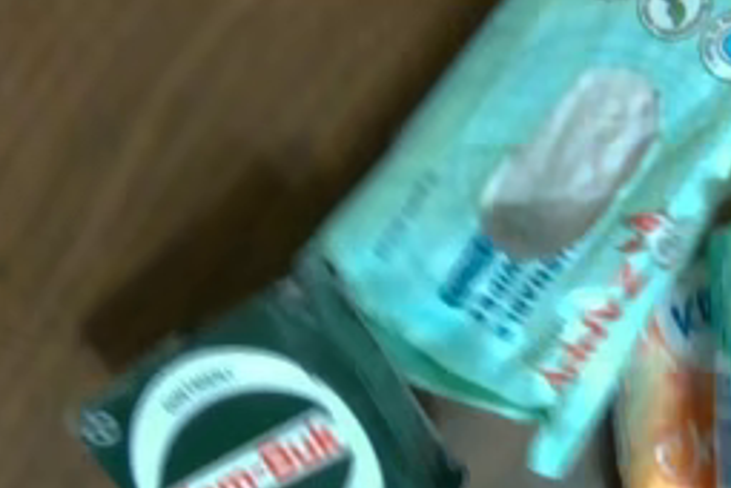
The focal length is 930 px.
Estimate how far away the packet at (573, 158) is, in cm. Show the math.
True size: about 6.8 cm
Edge pixels: (461, 55), (685, 261)
Size in the image = sqrt((685 - 461)^2 + (261 - 55)^2) = 304 px
Depth = focal length * true size / size in the image = 930 * 6.8 / 304 = 20.8 cm
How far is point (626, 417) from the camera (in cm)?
22.2
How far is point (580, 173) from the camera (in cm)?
20.3
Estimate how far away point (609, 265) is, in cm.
20.2
